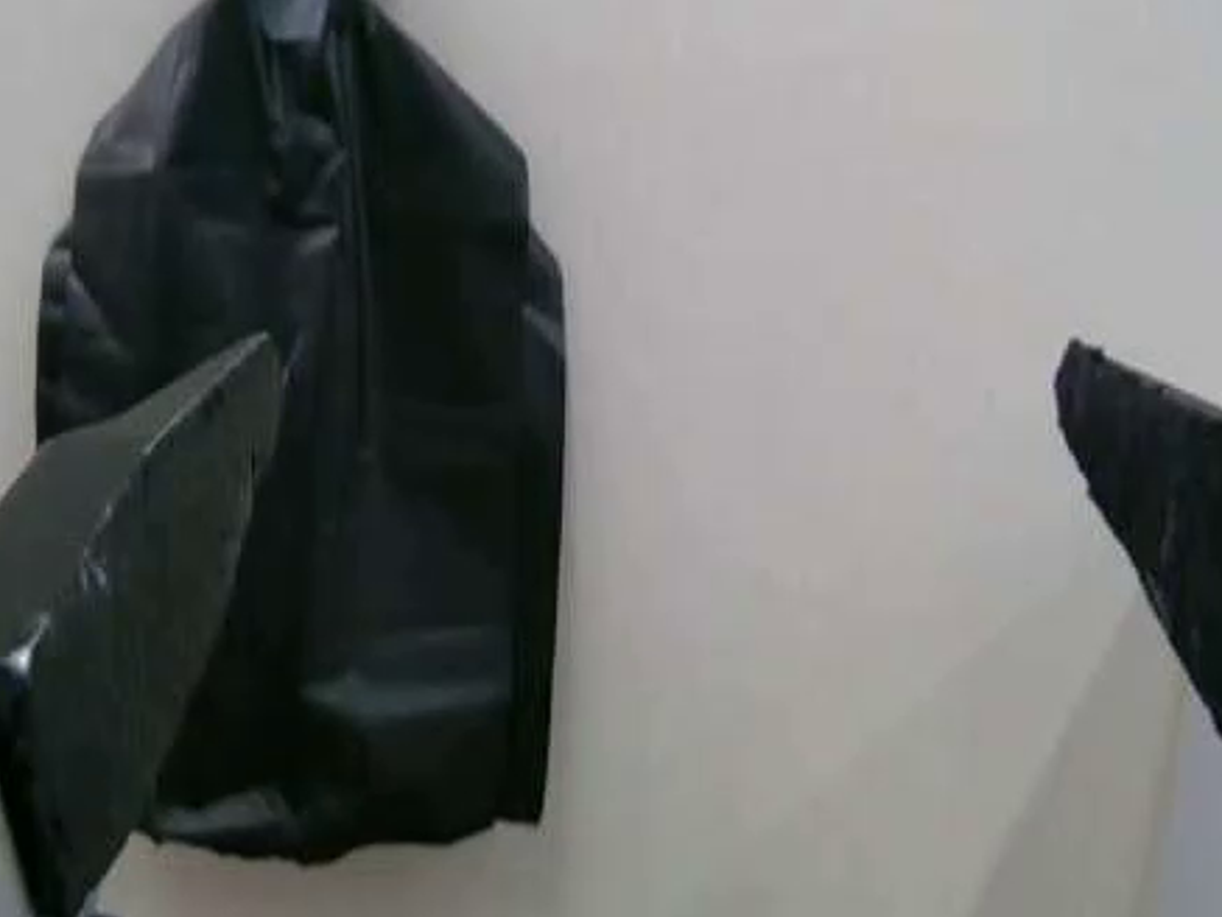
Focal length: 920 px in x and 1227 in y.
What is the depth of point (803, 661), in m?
0.555
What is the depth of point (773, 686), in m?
0.558
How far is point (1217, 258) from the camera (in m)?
0.504
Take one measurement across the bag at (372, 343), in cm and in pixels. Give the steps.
Real span ~ 30.3 cm
Opposite edges: (37, 343), (563, 343)
Apparent span = 563 - 37 = 526 px
